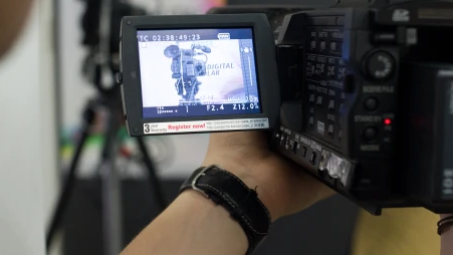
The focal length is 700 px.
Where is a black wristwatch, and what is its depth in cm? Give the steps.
Location: (233, 201)
Endpoints: (198, 169), (267, 233)
Apparent size = √((267 − 198)² + (233 − 169)²) = 94 px
Actual size ≈ 6.8 cm
Distance = focal length × actual size / apparent size = 700 × 6.8 / 94 = 50.6 cm
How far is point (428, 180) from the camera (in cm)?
35.6
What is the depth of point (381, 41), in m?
0.375
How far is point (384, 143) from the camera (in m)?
0.381
